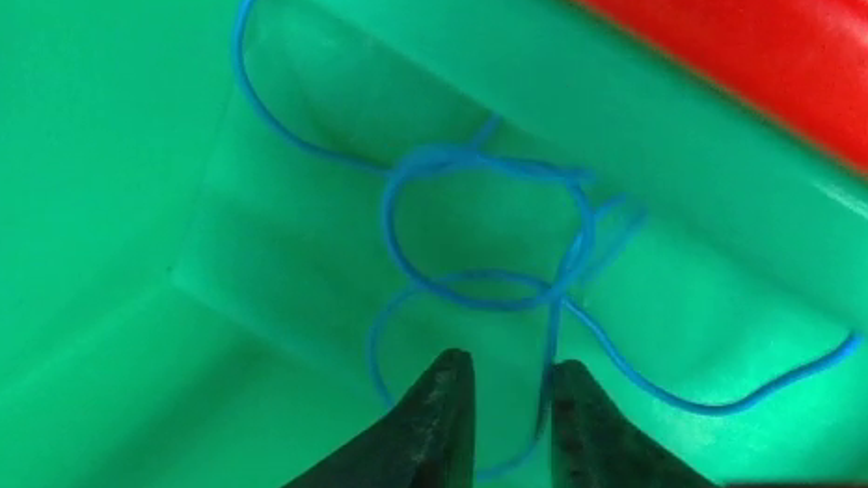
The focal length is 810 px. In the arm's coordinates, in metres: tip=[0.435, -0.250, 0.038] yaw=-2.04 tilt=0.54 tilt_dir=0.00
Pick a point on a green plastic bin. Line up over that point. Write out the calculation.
Green plastic bin: at (84, 280)
Where the gripper would land: (526, 335)
Offset right in the picture: about -0.070 m
Offset up in the picture: about 0.018 m
Picture right, in the arm's axes = (cos(yaw), sin(yaw)) = (cos(-2.04), sin(-2.04)) = (-0.452, -0.892)
Picture up, in the arm's axes = (-sin(yaw), cos(yaw)) = (0.892, -0.452)
Move = offset right * picture right + offset up * picture up = -0.070 * (-0.452, -0.892) + 0.018 * (0.892, -0.452) = (0.048, 0.054) m
Goal = tip + move = (0.435, -0.250) + (0.048, 0.054) = (0.483, -0.196) m
Distance to move = sqrt(0.048^2 + 0.054^2) = 0.072 m
Lined up before moving (within 0.02 m)? 0.072 >= 0.02, so no
